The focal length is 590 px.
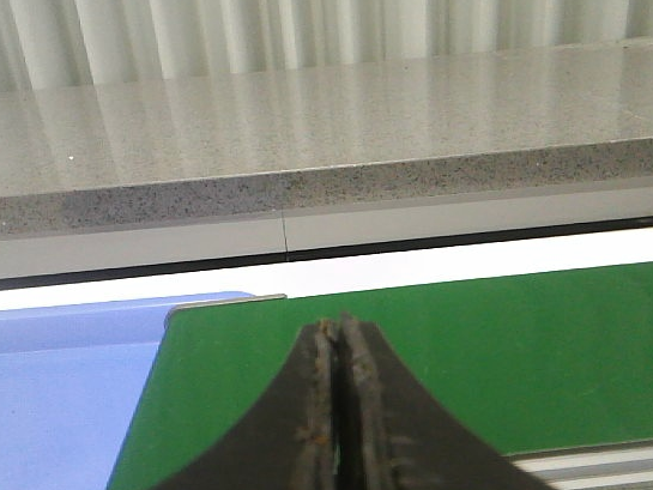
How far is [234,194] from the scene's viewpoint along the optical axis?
1.800 feet

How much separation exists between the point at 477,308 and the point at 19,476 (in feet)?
0.942

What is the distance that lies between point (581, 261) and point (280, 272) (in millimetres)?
270

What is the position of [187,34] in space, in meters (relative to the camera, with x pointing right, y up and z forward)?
(-0.238, 0.362, 1.007)

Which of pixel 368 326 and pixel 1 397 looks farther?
pixel 1 397

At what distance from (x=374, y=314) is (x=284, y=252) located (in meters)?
0.249

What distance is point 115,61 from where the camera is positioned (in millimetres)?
1021

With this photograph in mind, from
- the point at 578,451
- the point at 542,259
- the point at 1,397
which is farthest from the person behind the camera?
the point at 542,259

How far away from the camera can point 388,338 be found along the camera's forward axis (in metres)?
0.328

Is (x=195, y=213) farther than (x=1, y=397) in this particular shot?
Yes

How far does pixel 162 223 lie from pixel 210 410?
305 mm

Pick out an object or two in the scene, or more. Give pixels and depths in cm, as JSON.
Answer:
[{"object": "blue tray", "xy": [35, 411], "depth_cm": 40.5}]

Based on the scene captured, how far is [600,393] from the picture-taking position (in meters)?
0.274

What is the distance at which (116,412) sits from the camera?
0.396m

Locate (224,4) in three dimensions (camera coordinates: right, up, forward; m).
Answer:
(-0.172, 0.407, 0.990)

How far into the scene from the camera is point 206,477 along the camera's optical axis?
6.9 centimetres

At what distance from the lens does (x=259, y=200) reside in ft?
1.816

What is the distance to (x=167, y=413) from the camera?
0.971ft
